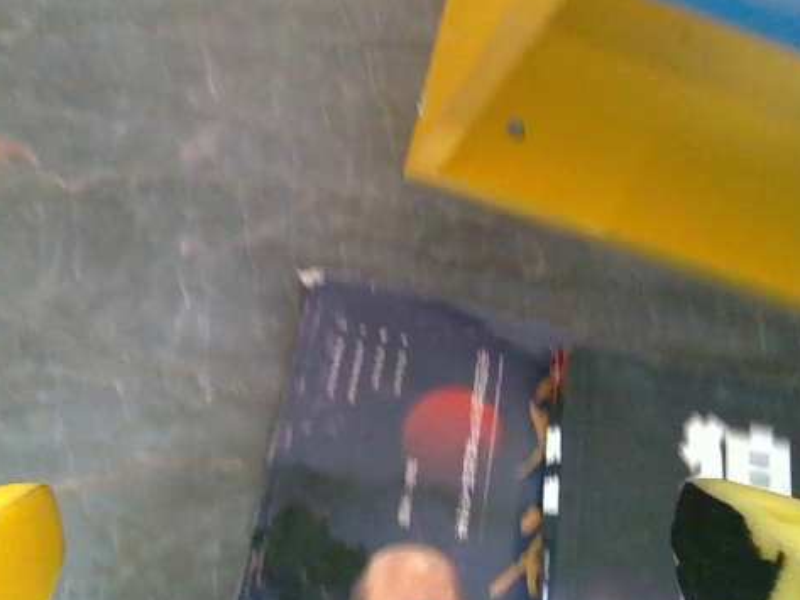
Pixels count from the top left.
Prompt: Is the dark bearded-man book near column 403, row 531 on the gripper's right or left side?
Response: Right for the dark bearded-man book near column 403, row 531.

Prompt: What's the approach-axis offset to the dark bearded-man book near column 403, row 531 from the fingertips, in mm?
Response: About 101 mm, forward only.

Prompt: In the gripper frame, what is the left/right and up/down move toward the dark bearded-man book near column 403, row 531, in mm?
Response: Move 15 mm right and 113 mm down.

